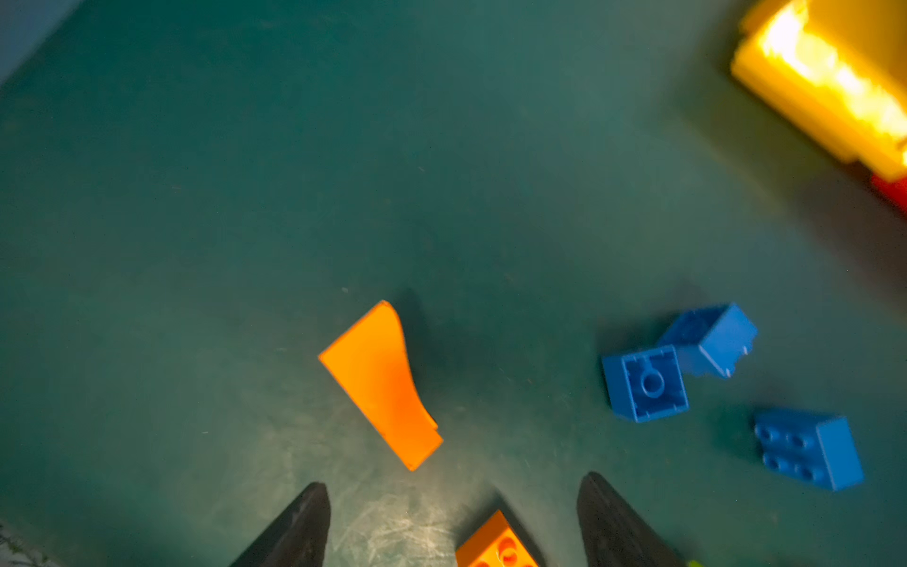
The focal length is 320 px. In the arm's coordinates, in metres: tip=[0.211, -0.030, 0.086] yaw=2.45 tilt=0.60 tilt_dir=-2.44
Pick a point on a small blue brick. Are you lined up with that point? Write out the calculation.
Small blue brick: at (645, 383)
Going straight down, the gripper lands at: (431, 438)
Offset right in the image ≈ 0.118 m
Offset up in the image ≈ 0.020 m
Image right, in the arm's axes = (cos(yaw), sin(yaw)) = (cos(2.45), sin(2.45)) = (-0.770, 0.638)
Image up, in the arm's axes = (-sin(yaw), cos(yaw)) = (-0.638, -0.770)
Move = offset right × image right + offset up × image up = 0.118 × (-0.770, 0.638) + 0.020 × (-0.638, -0.770) = (-0.104, 0.060) m
Target = tip + move = (0.211, -0.030) + (-0.104, 0.060) = (0.107, 0.030) m
Distance to move = √((-0.104)² + 0.060²) = 0.120 m
Lined up (within 0.02 m)? 0.120 ≥ 0.02, so no
